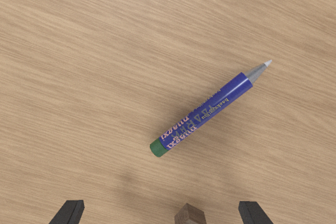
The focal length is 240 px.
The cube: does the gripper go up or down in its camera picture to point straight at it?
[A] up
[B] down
B
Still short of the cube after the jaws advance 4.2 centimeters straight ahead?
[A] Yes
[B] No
A
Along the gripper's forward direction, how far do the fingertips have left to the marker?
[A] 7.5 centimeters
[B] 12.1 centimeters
B
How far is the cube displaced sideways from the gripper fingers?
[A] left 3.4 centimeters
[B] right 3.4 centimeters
B
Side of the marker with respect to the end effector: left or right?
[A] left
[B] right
B
